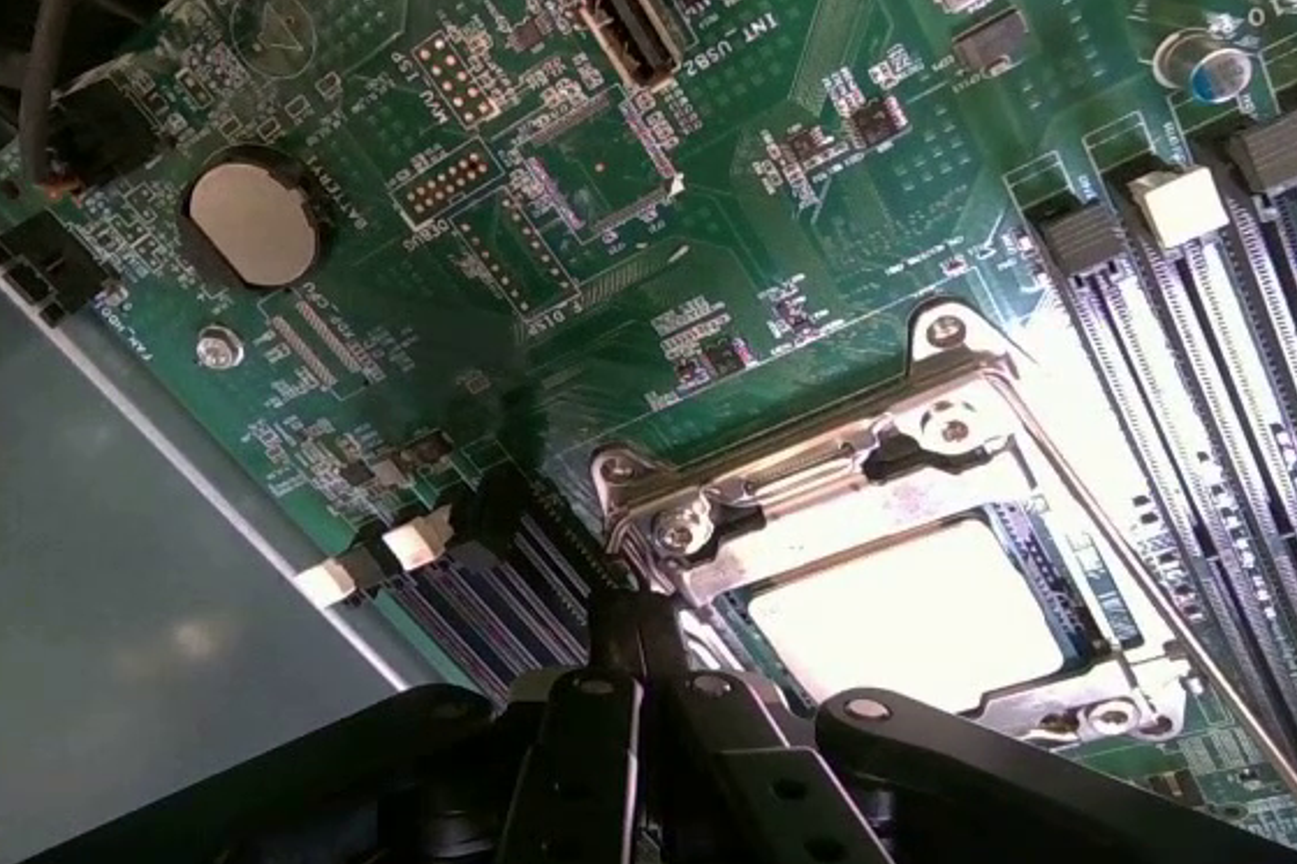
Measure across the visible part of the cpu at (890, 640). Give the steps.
Actual size ≈ 4.2 cm
Edge pixels: (792, 675), (1030, 591)
Apparent size = √((1030 - 792)² + (675 - 591)²) = 252 px
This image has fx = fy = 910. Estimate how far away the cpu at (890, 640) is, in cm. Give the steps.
Distance = focal length · actual size / apparent size = 910 · 4.2 / 252 = 15.2 cm
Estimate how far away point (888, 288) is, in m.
0.130
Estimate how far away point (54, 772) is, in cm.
18.9
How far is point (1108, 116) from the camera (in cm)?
11.3
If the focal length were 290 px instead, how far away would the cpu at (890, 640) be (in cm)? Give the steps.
Distance = focal length · actual size / apparent size = 290 · 4.2 / 252 = 4.8 cm
